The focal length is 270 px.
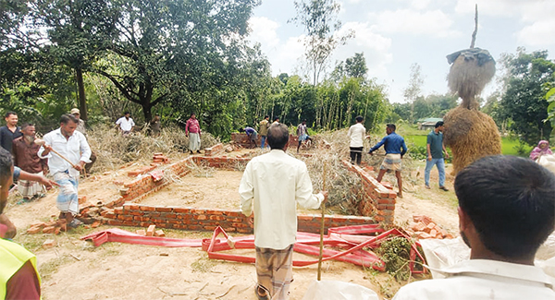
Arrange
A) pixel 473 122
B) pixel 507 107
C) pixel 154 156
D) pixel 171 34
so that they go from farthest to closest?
pixel 507 107
pixel 171 34
pixel 154 156
pixel 473 122

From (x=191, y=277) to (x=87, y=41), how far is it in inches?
395

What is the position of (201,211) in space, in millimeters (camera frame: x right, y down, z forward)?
(-1156, 938, 4098)

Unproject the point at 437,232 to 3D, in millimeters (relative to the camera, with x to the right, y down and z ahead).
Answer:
(2118, 1093, 3592)

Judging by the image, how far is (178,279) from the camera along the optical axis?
2848mm

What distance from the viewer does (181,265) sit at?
123 inches

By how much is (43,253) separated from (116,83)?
33.5ft

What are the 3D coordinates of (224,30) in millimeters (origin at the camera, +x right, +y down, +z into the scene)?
(-2332, -5233, 11867)

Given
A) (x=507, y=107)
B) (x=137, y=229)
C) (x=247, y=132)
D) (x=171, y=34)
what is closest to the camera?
(x=137, y=229)

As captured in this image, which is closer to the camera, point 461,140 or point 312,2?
point 461,140

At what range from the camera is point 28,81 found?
10258mm

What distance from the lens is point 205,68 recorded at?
1104 centimetres

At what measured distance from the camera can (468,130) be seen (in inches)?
198

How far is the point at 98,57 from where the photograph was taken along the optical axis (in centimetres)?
1048

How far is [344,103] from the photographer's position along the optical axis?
1617 centimetres

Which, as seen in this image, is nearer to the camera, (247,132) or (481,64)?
(481,64)

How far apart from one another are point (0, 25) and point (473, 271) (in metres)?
13.4

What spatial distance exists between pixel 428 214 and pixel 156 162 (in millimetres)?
6874

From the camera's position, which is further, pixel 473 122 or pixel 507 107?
pixel 507 107

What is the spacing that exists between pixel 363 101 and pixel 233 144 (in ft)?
26.6

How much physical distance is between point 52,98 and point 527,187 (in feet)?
56.0

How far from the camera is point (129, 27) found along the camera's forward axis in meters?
10.8

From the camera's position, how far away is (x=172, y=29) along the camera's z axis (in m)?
10.6
